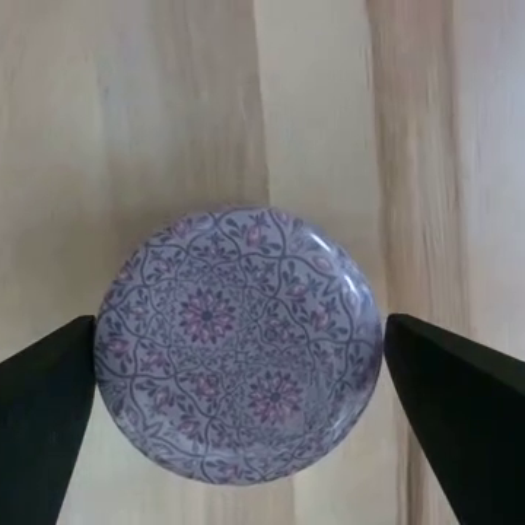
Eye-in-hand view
the squat lilac patterned holder at (238,343) depth = 10 cm
